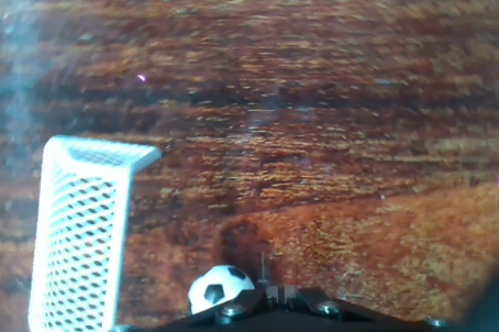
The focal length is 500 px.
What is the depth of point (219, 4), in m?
0.261
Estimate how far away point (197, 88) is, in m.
0.266
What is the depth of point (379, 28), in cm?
26.4
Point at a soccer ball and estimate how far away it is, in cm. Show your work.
Pixel: (217, 287)
Edge pixels: (188, 299), (244, 273)
Span in pixels = sqrt((244 - 188)^2 + (299 - 273)^2) = 62 px
Physical span: about 3.1 cm
Depth = focal length * physical span / span in pixels = 500 * 3.1 / 62 = 25.0 cm
